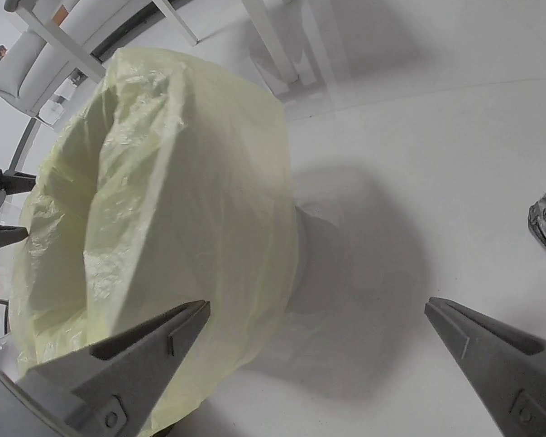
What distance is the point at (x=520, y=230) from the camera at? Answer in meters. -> about 0.182m
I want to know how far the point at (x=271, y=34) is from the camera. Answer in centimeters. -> about 29.7cm
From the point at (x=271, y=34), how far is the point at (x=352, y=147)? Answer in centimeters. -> about 21.8cm
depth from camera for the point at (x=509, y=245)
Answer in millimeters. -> about 186mm
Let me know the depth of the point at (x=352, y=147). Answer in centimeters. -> about 30.7cm
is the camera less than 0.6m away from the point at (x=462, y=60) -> yes
